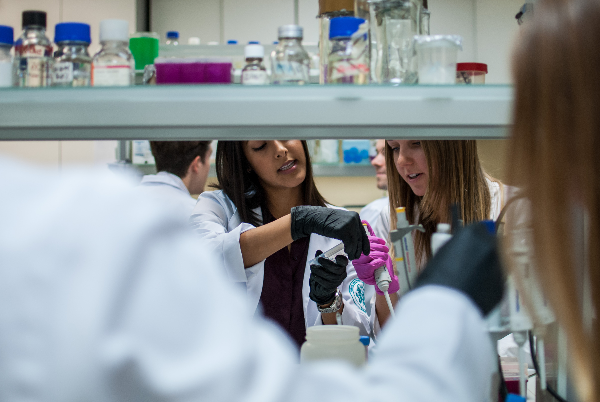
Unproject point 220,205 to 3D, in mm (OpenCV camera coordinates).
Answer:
(-285, 17, 1681)

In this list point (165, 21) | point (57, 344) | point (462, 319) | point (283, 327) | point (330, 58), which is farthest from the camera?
point (165, 21)

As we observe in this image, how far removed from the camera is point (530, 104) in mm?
545

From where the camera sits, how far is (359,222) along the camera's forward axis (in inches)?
44.6

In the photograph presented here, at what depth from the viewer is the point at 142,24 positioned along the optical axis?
3.34m

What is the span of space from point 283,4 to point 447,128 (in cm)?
303

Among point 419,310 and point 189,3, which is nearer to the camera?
point 419,310

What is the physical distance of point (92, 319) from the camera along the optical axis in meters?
0.38

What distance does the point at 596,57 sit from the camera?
20.0 inches

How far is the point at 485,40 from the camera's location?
3.38 metres

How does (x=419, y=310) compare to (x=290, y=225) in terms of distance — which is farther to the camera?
(x=290, y=225)

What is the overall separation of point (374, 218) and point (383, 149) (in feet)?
2.45

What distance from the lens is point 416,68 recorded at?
81 centimetres

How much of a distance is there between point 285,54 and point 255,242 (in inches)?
29.8

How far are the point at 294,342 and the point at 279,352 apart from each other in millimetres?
980

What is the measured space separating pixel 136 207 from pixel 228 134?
36 cm

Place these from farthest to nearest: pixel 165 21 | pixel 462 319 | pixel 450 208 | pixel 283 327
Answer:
1. pixel 165 21
2. pixel 283 327
3. pixel 450 208
4. pixel 462 319

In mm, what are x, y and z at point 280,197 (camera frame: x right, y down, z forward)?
(-76, -13, 1806)

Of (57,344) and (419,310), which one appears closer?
(57,344)

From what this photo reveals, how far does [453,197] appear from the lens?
1.50 m

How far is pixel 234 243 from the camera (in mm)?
1410

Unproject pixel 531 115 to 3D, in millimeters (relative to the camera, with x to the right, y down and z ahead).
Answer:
(270, -100, 544)

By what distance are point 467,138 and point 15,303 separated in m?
0.68
